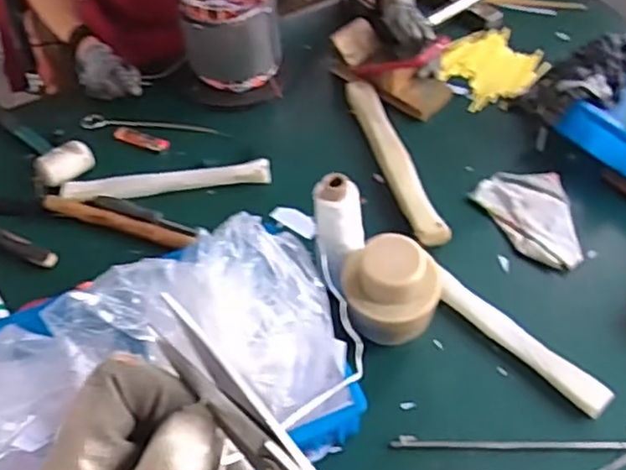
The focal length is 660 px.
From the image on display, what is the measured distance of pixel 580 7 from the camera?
4.096ft

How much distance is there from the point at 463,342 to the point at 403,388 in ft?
0.314

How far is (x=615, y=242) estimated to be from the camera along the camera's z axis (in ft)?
3.064

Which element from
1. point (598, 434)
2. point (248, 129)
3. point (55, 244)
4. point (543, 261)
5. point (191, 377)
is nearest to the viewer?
point (191, 377)

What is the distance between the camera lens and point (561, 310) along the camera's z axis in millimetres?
849

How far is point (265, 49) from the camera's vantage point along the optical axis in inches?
42.28

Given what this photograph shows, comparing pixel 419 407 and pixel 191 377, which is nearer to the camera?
pixel 191 377

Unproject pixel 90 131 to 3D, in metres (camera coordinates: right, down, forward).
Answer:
(-0.367, -0.171, 1.089)

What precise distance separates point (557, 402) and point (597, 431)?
2.03 inches

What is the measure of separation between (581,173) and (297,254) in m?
0.507

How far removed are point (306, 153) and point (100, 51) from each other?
442 mm

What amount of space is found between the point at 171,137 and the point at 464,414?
641 millimetres

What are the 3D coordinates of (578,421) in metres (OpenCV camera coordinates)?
(0.304, 0.214, 0.752)

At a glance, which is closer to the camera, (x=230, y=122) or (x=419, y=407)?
(x=419, y=407)

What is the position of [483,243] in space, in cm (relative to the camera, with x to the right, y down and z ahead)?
(23.5, 1.2, 90.0)

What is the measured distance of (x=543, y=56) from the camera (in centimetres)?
115.3

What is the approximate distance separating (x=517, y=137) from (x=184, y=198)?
20.66 inches

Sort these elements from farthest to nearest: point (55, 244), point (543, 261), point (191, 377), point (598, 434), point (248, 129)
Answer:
point (248, 129)
point (55, 244)
point (543, 261)
point (598, 434)
point (191, 377)

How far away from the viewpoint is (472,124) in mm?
1056

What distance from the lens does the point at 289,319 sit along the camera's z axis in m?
0.735

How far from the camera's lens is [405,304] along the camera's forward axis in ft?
2.410

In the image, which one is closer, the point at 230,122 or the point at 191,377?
the point at 191,377

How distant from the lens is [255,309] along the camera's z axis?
2.430 feet
